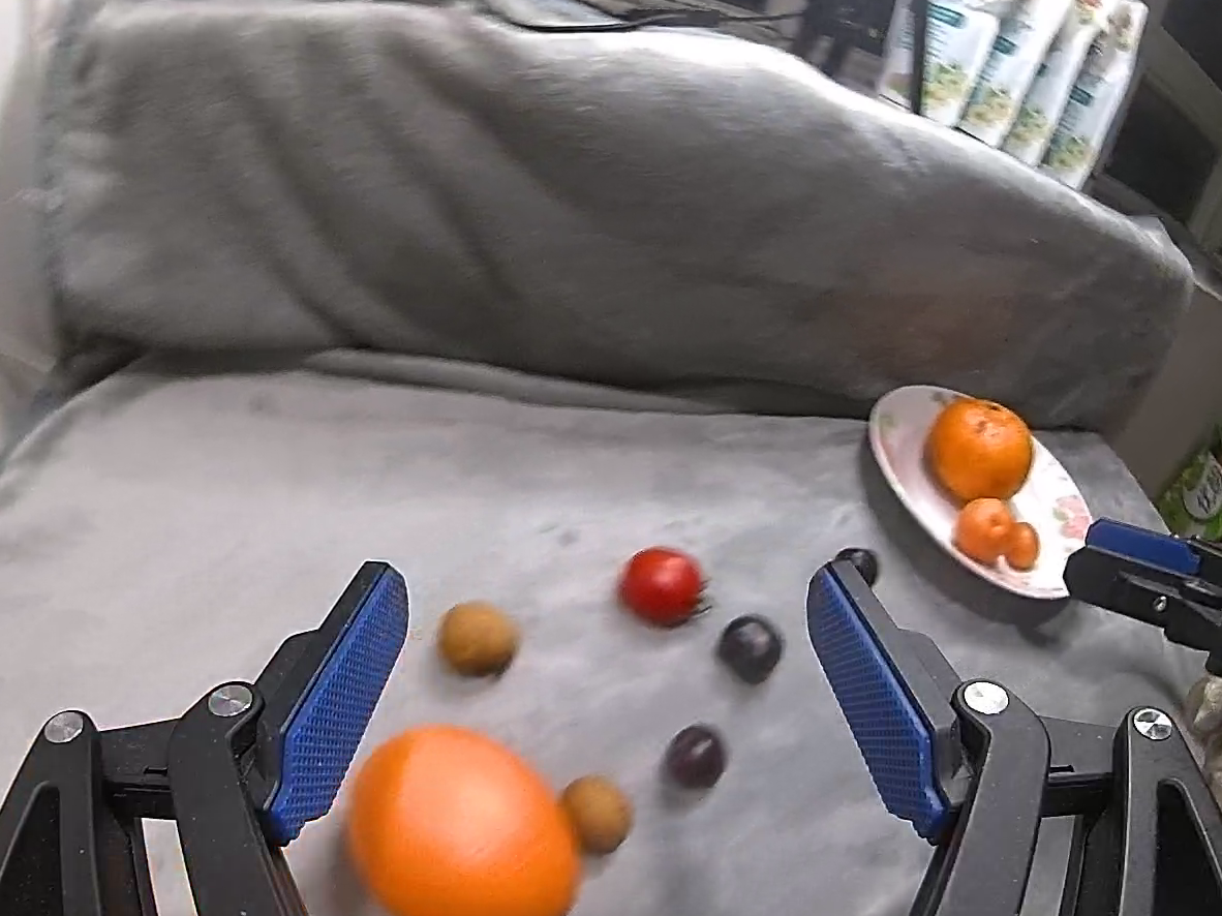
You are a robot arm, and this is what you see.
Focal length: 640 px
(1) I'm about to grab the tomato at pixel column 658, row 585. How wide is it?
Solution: 3.7 centimeters.
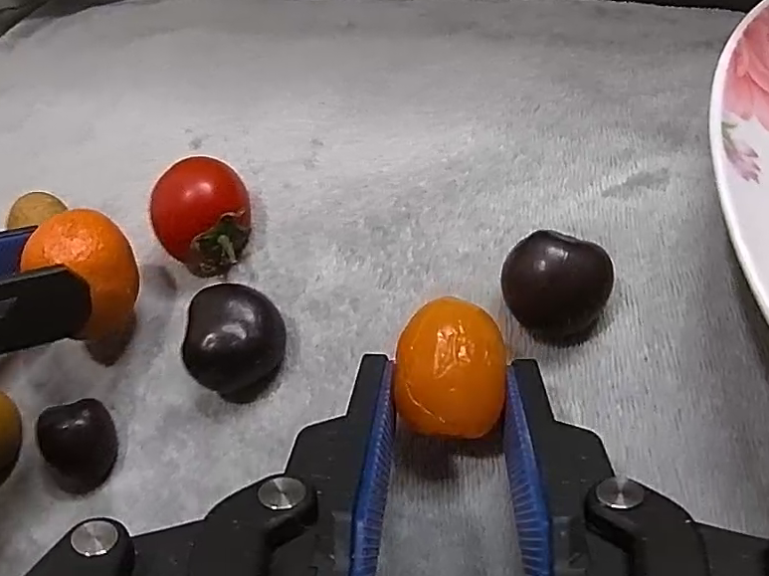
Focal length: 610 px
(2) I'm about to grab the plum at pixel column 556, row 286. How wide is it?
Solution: 2.4 centimeters.
